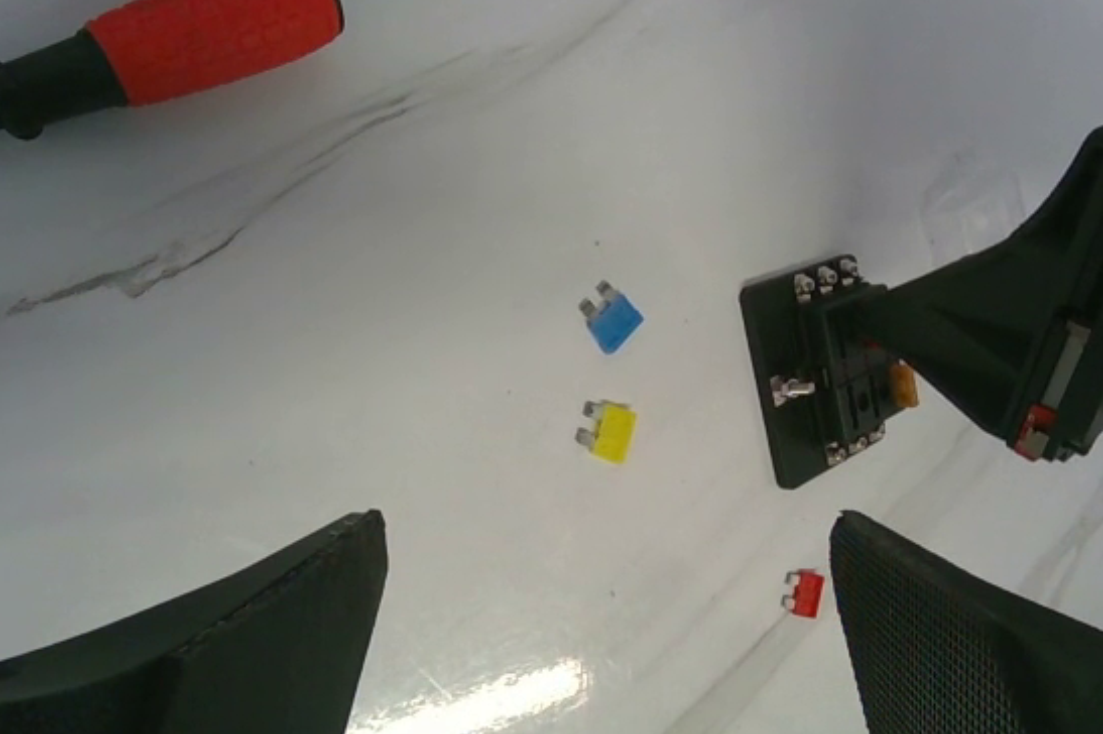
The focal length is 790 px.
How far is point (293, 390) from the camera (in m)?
0.214
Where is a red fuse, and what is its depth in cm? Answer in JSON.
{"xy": [805, 583], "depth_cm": 33.9}
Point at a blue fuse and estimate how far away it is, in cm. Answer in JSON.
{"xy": [614, 317], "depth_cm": 27.2}
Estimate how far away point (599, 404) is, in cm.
27.2
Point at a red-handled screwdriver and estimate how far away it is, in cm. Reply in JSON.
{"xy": [228, 25], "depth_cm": 18.1}
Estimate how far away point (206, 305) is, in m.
0.200
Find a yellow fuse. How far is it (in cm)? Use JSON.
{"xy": [609, 438], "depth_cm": 27.3}
